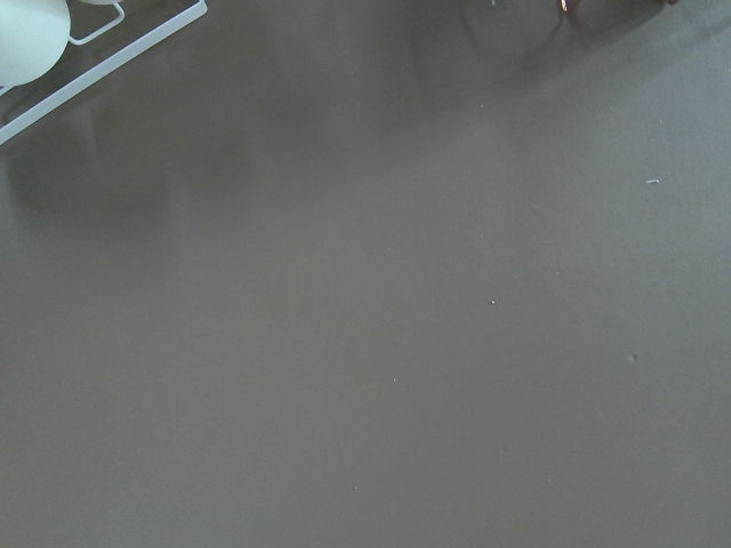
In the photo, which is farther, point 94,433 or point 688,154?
point 688,154

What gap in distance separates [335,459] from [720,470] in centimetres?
29.6

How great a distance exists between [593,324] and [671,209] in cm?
11.1

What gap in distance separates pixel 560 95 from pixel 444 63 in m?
0.095

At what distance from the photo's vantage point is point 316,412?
397 millimetres

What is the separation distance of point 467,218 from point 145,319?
0.836 feet

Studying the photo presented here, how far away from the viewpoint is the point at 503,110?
1.371 feet

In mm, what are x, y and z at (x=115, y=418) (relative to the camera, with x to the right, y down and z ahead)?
(-184, 104, 390)

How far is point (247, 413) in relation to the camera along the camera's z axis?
15.53 inches

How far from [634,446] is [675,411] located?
42 mm

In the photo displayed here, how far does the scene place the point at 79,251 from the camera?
1.301 feet

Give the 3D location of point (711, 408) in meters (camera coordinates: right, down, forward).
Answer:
(0.266, 0.101, 0.408)

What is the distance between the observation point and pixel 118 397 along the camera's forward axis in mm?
391

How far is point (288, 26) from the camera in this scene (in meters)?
0.415

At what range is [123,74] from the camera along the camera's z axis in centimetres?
40.6

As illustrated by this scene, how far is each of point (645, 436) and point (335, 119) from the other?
1.118ft

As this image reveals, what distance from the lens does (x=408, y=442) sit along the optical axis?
0.398 metres

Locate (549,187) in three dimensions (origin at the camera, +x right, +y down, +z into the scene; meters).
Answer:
(0.144, -0.070, 0.415)

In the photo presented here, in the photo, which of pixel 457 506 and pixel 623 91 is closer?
pixel 457 506

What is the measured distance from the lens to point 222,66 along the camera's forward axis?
16.15 inches
